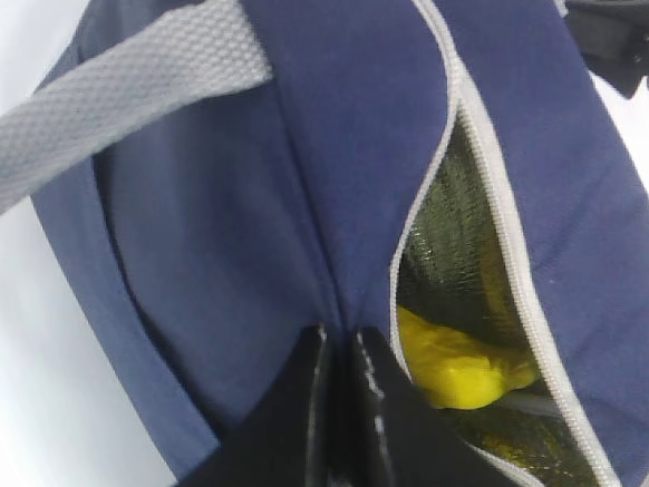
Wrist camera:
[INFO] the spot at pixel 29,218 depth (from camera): 25.8 cm
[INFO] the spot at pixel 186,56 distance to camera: 9.8 cm
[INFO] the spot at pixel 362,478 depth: 9.8 cm
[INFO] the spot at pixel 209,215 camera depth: 12.1 cm
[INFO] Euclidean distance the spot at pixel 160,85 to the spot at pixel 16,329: 19.4 cm
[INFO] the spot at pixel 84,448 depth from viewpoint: 25.1 cm
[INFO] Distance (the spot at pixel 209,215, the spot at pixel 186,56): 3.6 cm
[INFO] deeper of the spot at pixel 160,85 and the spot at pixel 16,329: The spot at pixel 16,329
